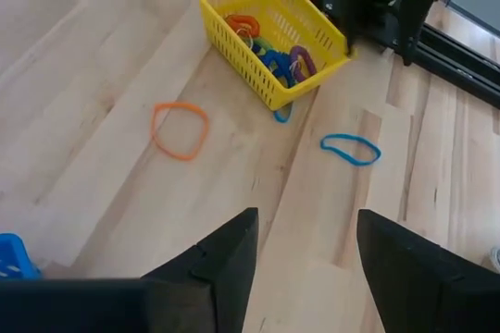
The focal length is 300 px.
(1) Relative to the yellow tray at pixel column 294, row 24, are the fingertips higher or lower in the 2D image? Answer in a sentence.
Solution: In the 2D image, the fingertips appear lower than the yellow tray at pixel column 294, row 24.
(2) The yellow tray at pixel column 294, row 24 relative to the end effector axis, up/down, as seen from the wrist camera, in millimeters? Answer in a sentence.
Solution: In the gripper frame, the vertical correction needed to align with the yellow tray is 93 millimetres up.
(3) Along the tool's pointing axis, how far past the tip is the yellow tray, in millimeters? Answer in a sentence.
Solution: The along-axis distance from the fingertips to the yellow tray works out to 322 millimetres.
